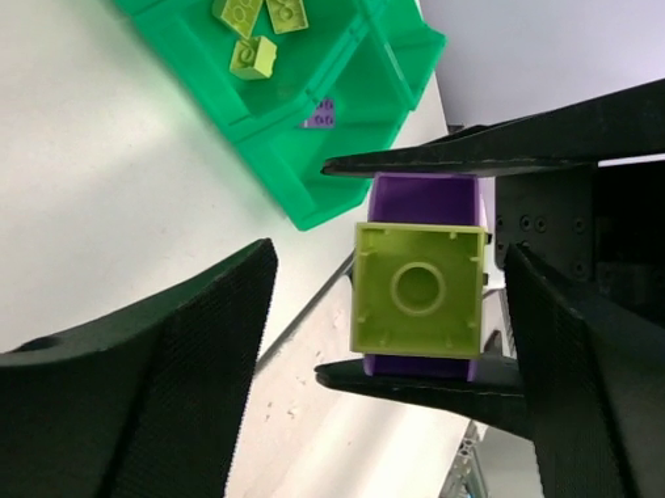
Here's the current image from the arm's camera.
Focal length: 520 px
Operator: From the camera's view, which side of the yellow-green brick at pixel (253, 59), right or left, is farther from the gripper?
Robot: Left.
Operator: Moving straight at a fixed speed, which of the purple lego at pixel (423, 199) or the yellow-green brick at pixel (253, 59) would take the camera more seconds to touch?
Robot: The yellow-green brick.
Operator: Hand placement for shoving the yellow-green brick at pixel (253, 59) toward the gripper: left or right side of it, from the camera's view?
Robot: Left.
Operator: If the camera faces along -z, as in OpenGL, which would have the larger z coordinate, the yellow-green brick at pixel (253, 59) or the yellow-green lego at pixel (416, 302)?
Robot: The yellow-green lego.
